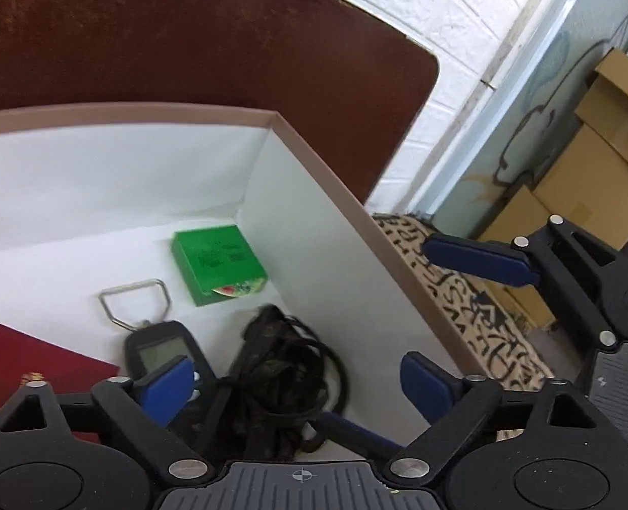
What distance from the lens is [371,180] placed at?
1.528 ft

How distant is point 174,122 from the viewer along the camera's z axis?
0.238 meters

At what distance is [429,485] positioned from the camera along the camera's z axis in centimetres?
5.4

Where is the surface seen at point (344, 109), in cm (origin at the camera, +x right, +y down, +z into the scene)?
(3.0, -14.0, 34.5)

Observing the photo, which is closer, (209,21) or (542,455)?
(542,455)

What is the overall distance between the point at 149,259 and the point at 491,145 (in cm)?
71.2

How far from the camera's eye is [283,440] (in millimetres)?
198

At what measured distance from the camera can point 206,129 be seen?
25.9 cm

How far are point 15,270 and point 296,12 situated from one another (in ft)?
0.918

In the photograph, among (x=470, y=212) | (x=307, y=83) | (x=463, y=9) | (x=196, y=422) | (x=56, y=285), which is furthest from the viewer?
(x=470, y=212)

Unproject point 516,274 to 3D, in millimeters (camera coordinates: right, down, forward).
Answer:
(93, 8, 154)

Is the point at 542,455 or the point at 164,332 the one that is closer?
the point at 542,455

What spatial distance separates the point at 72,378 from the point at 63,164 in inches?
5.43

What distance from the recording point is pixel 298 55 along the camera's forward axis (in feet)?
0.883

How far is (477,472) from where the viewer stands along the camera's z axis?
0.053 meters

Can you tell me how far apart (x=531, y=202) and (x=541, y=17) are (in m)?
0.629

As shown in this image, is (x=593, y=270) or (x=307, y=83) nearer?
(x=593, y=270)

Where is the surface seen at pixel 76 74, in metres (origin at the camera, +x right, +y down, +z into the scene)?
(-0.143, -0.113, 0.178)

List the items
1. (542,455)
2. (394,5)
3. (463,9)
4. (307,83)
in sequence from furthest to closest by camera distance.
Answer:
(463,9), (394,5), (307,83), (542,455)

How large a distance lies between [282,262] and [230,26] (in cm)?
18.8

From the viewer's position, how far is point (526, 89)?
623mm

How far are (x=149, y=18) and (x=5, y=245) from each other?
7.53 inches

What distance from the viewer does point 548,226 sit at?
16.3 centimetres
